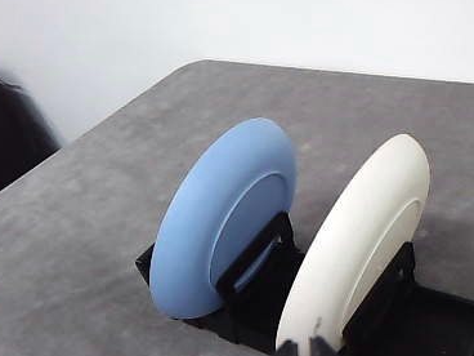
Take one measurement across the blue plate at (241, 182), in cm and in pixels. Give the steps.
Real span: about 18.5 cm
Edge pixels: (157, 307), (281, 130)
Apparent span = sqrt((281 - 157)^2 + (307 - 130)^2) = 216 px
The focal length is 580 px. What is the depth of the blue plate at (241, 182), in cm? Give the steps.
Distance from the camera = focal length * real span / apparent span = 580 * 18.5 / 216 = 49.7 cm
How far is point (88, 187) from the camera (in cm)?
84.9
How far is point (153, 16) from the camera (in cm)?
111.7
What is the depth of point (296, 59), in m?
0.97
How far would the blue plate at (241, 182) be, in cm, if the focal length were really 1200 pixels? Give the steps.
Distance from the camera = focal length * real span / apparent span = 1200 * 18.5 / 216 = 102.8 cm
